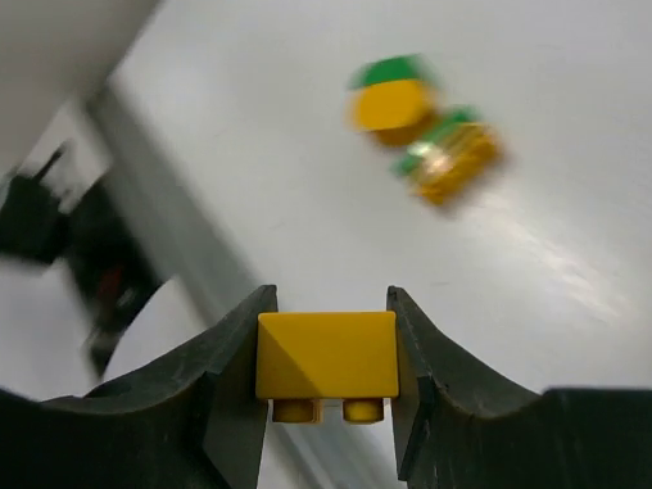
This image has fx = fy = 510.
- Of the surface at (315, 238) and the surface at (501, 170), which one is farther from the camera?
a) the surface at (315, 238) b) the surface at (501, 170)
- a)
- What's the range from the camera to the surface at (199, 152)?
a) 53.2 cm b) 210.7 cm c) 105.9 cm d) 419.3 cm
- a)
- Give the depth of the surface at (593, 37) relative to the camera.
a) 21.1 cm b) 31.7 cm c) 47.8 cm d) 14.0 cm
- b)
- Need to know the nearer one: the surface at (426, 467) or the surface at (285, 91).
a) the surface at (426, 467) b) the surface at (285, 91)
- a)
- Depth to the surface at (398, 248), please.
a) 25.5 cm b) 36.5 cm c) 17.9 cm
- b)
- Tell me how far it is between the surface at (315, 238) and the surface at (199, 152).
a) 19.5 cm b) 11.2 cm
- a)
